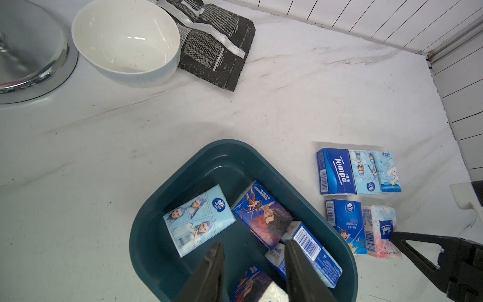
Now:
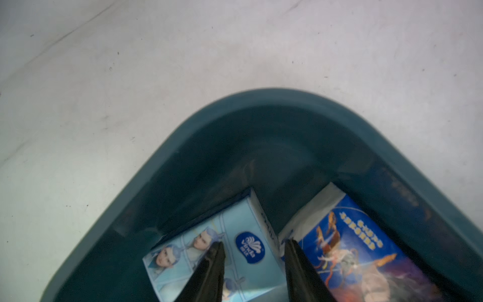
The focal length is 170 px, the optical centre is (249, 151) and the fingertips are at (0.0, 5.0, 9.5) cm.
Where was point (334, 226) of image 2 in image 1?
[253, 192]
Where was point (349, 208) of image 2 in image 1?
[257, 184]
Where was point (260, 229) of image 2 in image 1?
[223, 196]
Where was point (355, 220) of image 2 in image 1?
[259, 189]
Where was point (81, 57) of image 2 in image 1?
[125, 120]
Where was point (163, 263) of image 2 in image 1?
[175, 216]
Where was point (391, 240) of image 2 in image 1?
[272, 196]
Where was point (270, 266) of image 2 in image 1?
[227, 212]
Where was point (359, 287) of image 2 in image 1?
[263, 215]
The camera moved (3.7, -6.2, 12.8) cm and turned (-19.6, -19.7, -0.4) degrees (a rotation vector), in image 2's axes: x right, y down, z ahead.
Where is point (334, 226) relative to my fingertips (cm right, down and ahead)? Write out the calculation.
Same point in image 1: (253, 192)
Lens distortion: small
Corrected for the turn = (253, 192) rotated by (19.6, 19.7, 0.4) degrees = (314, 133)
Shift in y = 133 - 226 = -93 px
Pixels from centre = 133 - 151 = -18 px
Depth = (focal length * move down - pixels from centre * move ahead) / shift = (170 * (-6.2) - (-18) * 12.8) / (-93) = (-1054 - (-230.4)) / (-93) = -823.6 / (-93) = 8.9 cm
Right of the camera: about 4.4 cm
Down from the camera: about 3.6 cm
Offset = (right, down, depth) - fingertips = (4.4, 3.6, 8.9) - (0.0, 5.0, 9.5) = (4.4, -1.4, -0.6) cm
Between the fingers? maybe
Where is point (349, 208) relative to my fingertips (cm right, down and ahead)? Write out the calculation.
Same point in image 1: (257, 184)
Lens distortion: small
Corrected for the turn = (257, 184) rotated by (19.6, 19.7, 0.4) degrees = (319, 125)
Shift in y = 125 - 208 = -83 px
Pixels from centre = 125 - 151 = -26 px
Depth = (focal length * move down - pixels from centre * move ahead) / shift = (170 * (-6.2) - (-26) * 12.8) / (-83) = (-1054 - (-332.8)) / (-83) = -721.2 / (-83) = 8.7 cm
Right of the camera: about 5.1 cm
Down from the camera: about 2.7 cm
Offset = (right, down, depth) - fingertips = (5.1, 2.7, 8.7) - (0.0, 5.0, 9.5) = (5.1, -2.3, -0.8) cm
Between the fingers? no
